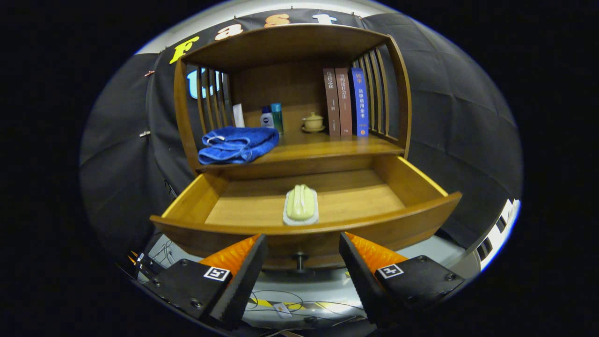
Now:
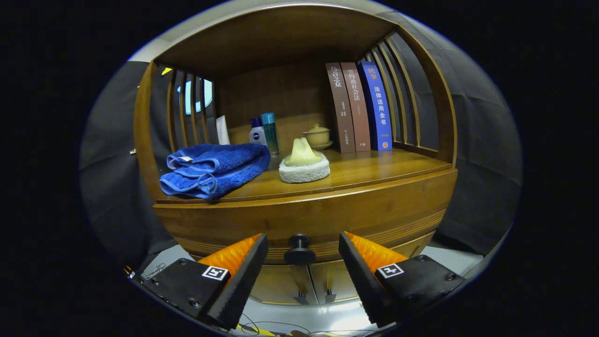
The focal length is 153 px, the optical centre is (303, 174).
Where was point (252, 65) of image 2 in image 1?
[263, 62]
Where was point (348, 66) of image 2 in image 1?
[341, 71]
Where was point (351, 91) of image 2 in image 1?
[341, 91]
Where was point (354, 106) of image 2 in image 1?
[341, 103]
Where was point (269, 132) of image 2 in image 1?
[276, 118]
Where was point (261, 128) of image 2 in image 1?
[270, 114]
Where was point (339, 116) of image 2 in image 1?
[330, 110]
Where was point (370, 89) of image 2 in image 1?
[355, 91]
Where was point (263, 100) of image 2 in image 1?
[270, 91]
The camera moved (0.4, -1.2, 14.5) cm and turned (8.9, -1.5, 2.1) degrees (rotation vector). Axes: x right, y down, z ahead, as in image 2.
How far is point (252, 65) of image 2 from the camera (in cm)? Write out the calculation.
Same point in image 1: (263, 62)
Lens distortion: too large to triangulate
Estimated depth: about 36.3 cm
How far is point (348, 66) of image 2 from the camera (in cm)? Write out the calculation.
Same point in image 1: (341, 71)
Lens distortion: too large to triangulate
Estimated depth: about 27.0 cm
